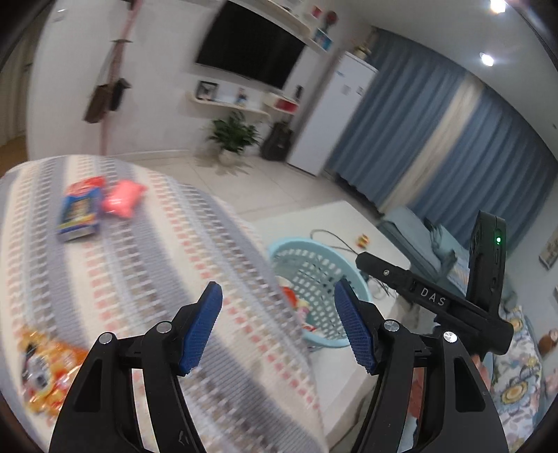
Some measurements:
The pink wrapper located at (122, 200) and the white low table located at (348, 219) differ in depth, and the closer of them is the pink wrapper.
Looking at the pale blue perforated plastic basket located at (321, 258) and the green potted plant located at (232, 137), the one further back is the green potted plant.
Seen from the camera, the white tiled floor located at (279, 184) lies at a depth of 2172 millimetres.
